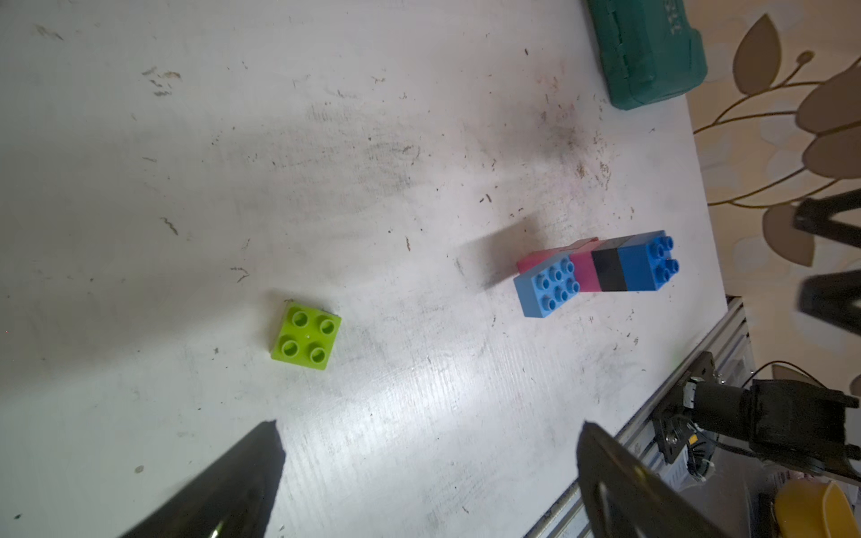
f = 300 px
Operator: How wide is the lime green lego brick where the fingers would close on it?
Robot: approx. 0.031 meters
